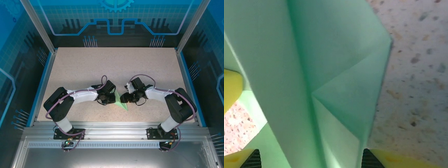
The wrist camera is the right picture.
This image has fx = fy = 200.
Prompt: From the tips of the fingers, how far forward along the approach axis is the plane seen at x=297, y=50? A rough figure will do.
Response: 4 centimetres

